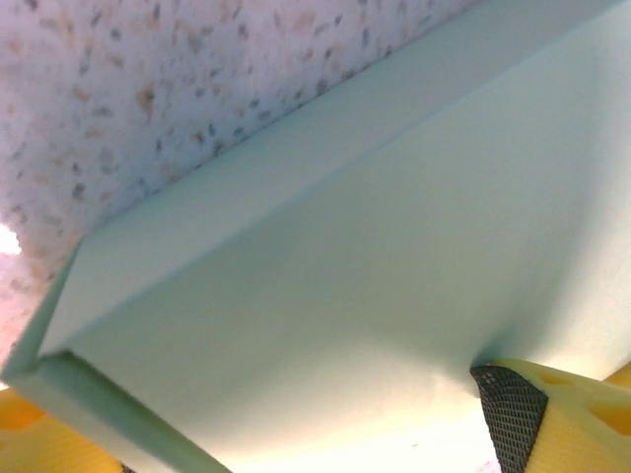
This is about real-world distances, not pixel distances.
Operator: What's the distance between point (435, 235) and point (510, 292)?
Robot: Around 28 mm
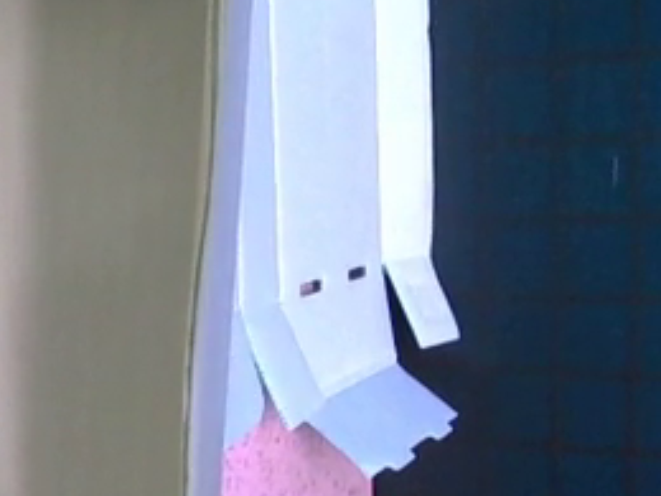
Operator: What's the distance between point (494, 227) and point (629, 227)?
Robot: Around 61 mm
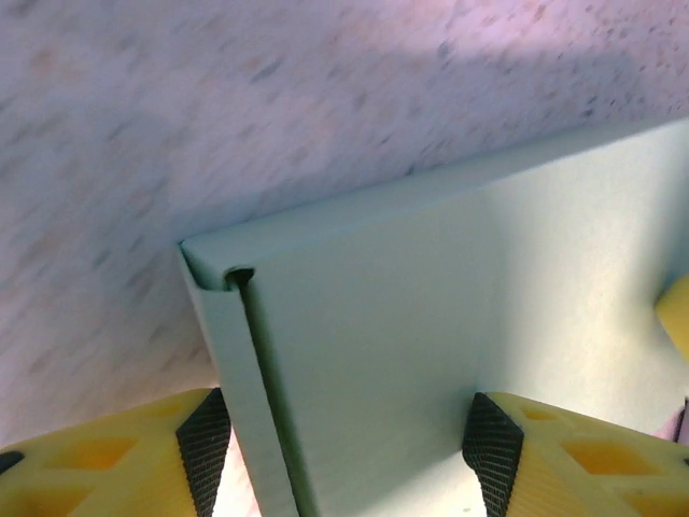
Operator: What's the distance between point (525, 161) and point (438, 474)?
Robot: Around 76 mm
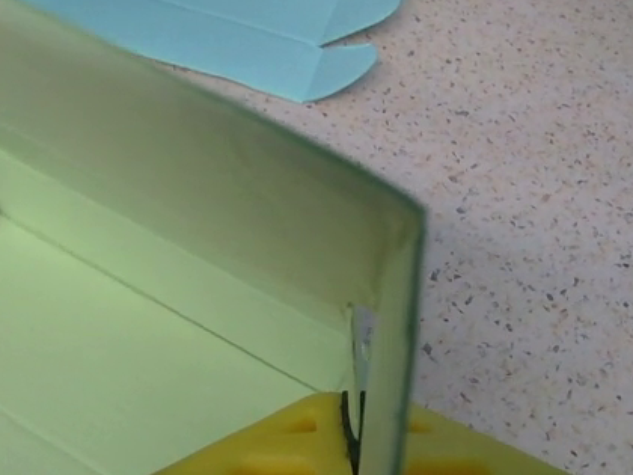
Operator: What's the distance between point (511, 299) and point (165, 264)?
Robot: Around 132 mm
